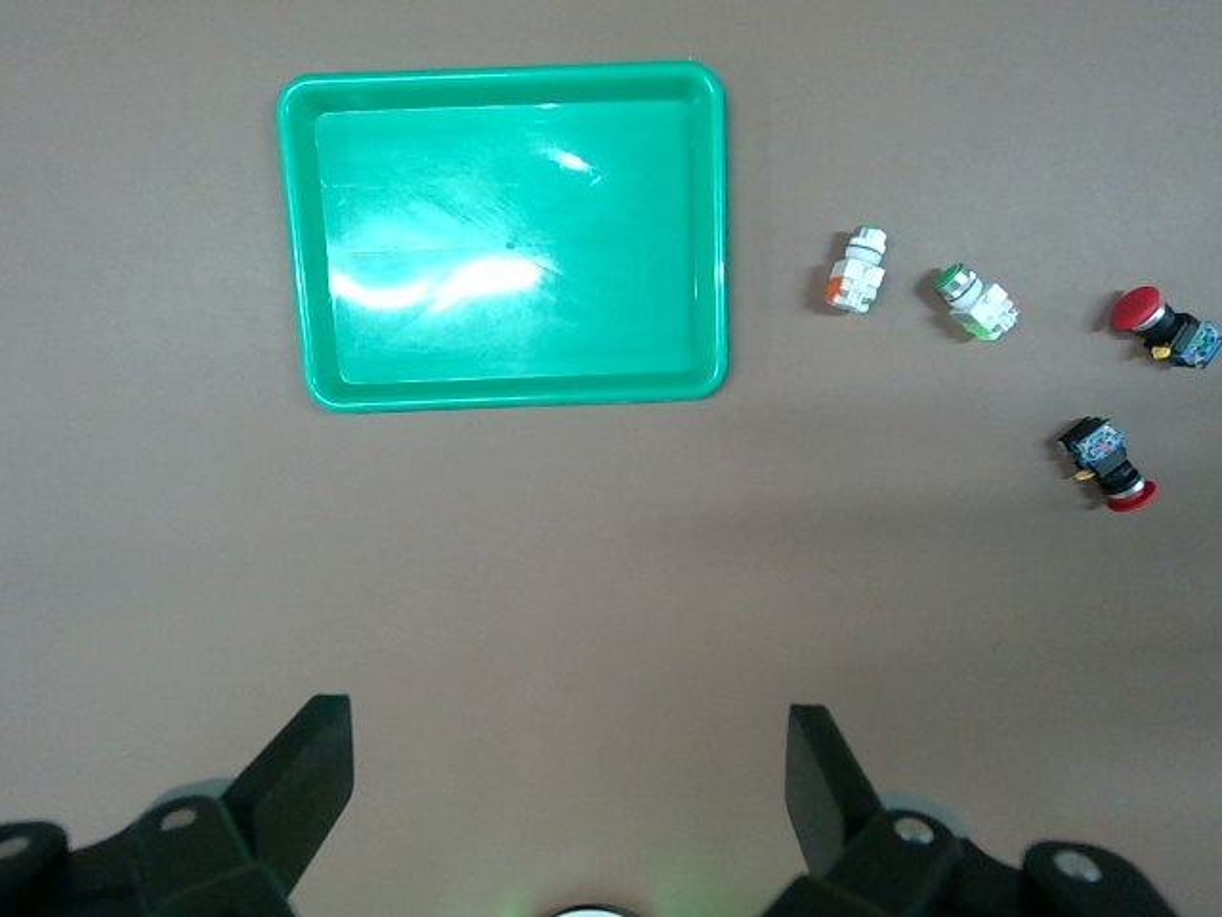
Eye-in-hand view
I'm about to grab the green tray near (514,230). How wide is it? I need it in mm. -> 340 mm
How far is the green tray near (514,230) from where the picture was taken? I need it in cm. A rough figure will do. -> 59 cm
